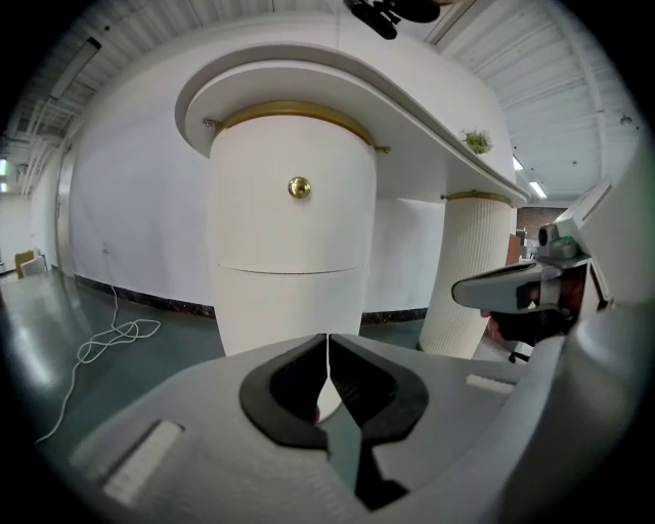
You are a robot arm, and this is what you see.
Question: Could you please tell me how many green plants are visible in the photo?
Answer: Just one

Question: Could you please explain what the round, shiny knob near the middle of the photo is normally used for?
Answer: It is normally gripped to pull something open or push it closed.

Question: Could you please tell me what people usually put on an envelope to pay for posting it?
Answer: A postage stamp

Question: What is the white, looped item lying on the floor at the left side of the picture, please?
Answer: A white cable or cord

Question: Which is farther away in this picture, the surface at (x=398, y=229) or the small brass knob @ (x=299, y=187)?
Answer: The surface at (x=398, y=229)

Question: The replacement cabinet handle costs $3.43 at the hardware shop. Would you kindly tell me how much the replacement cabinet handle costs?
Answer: The replacement cabinet handle costs $3.43.

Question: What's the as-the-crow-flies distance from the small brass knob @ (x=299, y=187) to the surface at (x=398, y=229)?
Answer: 73.3 cm

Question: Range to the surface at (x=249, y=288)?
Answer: 21.1 cm

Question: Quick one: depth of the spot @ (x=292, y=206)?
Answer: 18.8 cm

